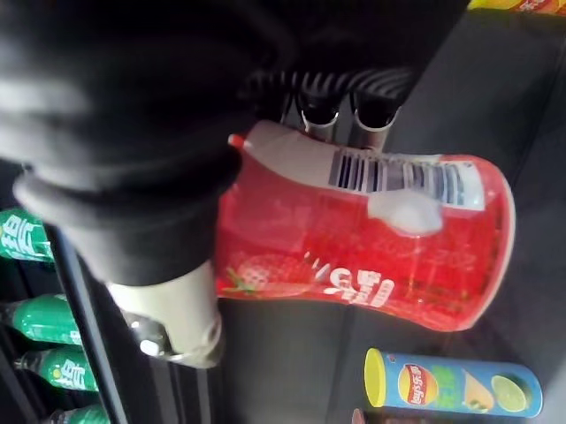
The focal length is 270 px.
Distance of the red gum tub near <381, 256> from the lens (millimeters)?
87

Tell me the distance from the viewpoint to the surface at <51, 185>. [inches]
2.0

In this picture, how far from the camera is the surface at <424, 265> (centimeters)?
8.6

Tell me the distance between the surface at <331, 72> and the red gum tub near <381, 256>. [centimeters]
5.8

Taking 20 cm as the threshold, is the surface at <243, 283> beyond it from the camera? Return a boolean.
False

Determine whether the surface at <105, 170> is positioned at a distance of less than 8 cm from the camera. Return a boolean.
True

